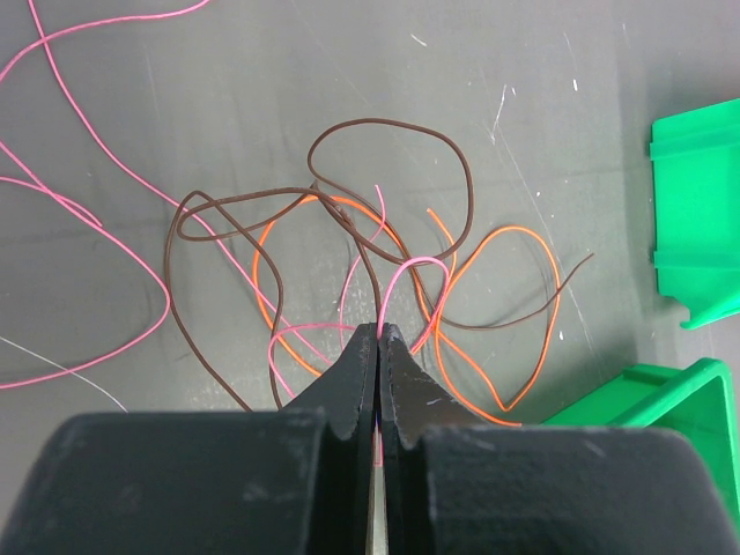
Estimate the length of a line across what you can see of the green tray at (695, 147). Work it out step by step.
True size ~ 16.8 cm
Edge pixels: (694, 110), (694, 327)
Size in the image = 327 - 110 = 217 px
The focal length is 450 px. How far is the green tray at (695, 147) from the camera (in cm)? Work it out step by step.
Distance from the camera = focal length * true size / size in the image = 450 * 16.8 / 217 = 34.8 cm
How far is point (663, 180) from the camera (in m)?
0.369
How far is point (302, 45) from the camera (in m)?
0.241
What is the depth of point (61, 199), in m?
0.195
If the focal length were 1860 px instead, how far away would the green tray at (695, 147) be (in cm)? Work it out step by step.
Distance from the camera = focal length * true size / size in the image = 1860 * 16.8 / 217 = 144.0 cm
